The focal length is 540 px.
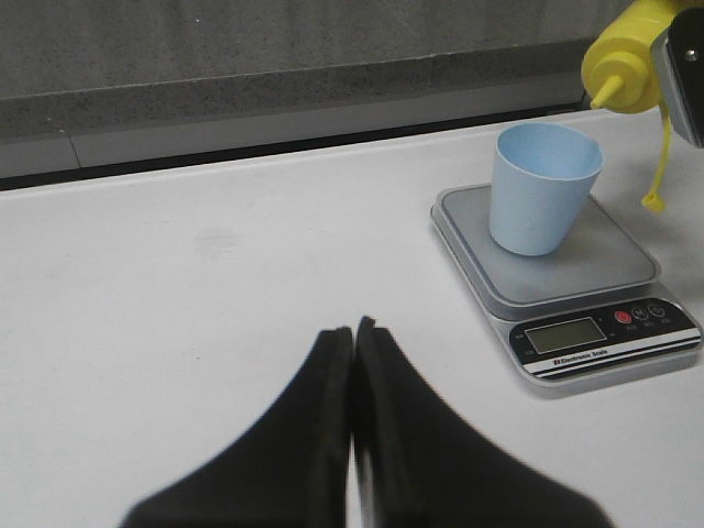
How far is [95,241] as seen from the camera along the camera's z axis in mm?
487

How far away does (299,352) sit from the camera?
39.9cm

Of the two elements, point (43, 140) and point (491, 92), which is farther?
point (491, 92)

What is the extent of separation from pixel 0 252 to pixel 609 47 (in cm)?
51.1

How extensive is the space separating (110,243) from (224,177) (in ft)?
0.440

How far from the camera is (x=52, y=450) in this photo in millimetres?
339

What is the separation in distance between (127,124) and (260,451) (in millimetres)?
525

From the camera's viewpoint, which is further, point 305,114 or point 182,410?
point 305,114

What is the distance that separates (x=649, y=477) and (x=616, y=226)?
0.206 m

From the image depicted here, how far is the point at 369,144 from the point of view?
62.1 cm

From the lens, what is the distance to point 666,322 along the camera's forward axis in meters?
0.401

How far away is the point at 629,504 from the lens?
1.047ft

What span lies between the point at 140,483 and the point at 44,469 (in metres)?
0.061

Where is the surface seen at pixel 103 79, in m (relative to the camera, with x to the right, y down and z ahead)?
(-0.236, -0.151, 0.515)

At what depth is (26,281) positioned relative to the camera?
0.449 m

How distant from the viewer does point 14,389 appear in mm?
371

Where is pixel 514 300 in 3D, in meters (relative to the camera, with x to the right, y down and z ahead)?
(0.118, 0.045, 0.396)

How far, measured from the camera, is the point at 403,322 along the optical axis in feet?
1.382

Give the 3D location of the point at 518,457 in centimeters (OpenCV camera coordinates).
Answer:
(10.3, 13.6, 33.9)

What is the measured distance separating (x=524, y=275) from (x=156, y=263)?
305 millimetres

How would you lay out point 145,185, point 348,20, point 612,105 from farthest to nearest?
1. point 348,20
2. point 145,185
3. point 612,105

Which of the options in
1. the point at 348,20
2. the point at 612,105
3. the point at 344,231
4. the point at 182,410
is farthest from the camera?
the point at 348,20

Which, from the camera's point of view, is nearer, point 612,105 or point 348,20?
point 612,105
